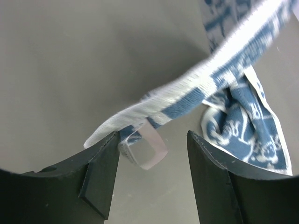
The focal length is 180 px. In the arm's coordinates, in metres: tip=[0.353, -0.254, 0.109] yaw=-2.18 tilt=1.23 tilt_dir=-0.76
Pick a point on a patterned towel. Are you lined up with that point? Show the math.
Patterned towel: at (243, 117)
Where the gripper would land if lowered straight down: (125, 149)
Gap right in the picture ≈ 0.159 m
Gap up in the picture ≈ 0.049 m
Picture right, in the arm's axes = (cos(yaw), sin(yaw)) = (cos(-2.18), sin(-2.18)) = (-0.572, -0.820)
Picture up, in the arm's axes = (-sin(yaw), cos(yaw)) = (0.820, -0.572)
Move = gap right × picture right + gap up × picture up = 0.159 × (-0.572, -0.820) + 0.049 × (0.820, -0.572) = (-0.051, -0.158) m
New position = tip + move = (0.353, -0.254) + (-0.051, -0.158) = (0.302, -0.412) m
Length of the move = √((-0.051)² + (-0.158)²) = 0.166 m
Lined up (within 0.02 m)? 0.166 ≥ 0.02, so no
